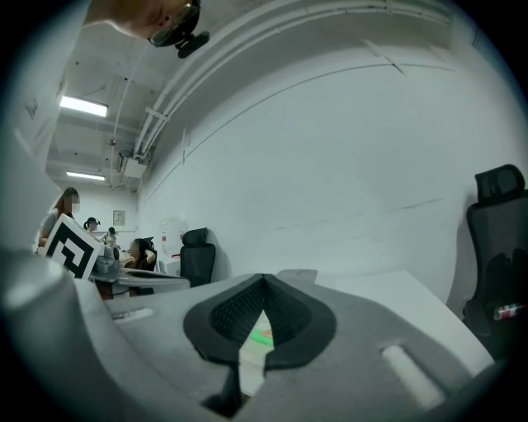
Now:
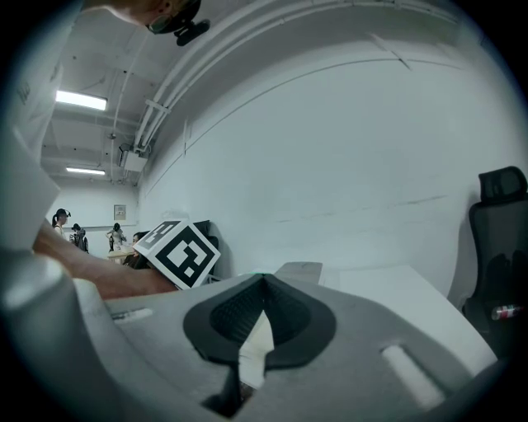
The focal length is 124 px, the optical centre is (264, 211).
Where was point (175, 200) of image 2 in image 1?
[173, 207]
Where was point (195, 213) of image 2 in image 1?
[193, 221]
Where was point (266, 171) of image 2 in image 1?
[261, 180]
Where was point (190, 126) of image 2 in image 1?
[188, 134]
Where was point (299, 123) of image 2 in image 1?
[294, 131]
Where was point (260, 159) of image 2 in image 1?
[256, 168]
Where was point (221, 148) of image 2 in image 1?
[218, 157]
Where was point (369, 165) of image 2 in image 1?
[363, 171]
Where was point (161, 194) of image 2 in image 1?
[160, 201]
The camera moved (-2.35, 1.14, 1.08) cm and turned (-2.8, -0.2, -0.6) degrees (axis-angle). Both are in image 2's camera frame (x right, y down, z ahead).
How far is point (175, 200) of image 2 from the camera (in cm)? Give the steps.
Same point in image 1: (173, 207)
Lens distortion: too large to triangulate
Depth by eye ≈ 149.5 cm
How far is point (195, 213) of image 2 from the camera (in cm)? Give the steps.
Same point in image 1: (193, 221)
Lens distortion: too large to triangulate
Depth by eye ≈ 122.7 cm
